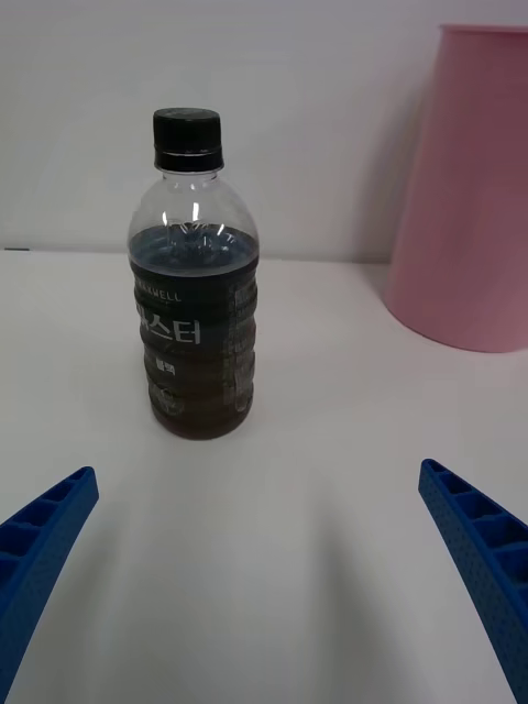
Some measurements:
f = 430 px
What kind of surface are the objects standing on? a plain white surface
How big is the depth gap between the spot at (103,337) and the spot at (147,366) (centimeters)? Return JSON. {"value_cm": 10.9}
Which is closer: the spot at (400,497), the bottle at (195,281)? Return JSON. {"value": "bottle at (195,281)"}
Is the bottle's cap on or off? on
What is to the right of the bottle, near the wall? A pink container is to the right of the bottle, near the wall.
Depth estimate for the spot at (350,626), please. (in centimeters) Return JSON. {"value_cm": 19.0}
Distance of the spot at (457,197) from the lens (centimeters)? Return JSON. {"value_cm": 32.5}
